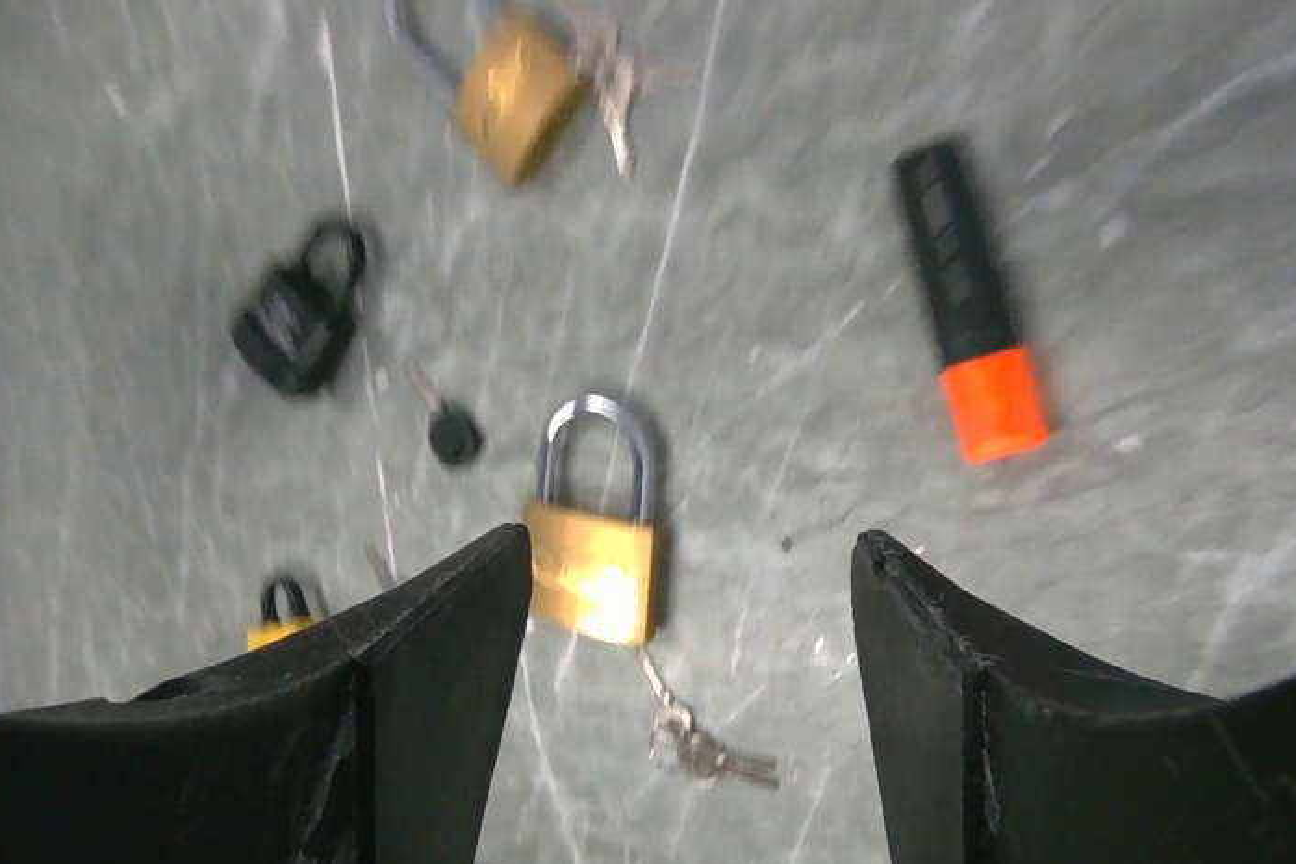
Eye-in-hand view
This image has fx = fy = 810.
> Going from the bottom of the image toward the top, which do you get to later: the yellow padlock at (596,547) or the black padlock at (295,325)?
The black padlock.
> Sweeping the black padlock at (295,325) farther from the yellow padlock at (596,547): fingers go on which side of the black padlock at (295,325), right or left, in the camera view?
Right.
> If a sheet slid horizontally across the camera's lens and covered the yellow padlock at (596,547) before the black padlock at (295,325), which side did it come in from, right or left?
Right.
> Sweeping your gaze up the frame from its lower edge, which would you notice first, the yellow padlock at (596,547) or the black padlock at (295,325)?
The yellow padlock.
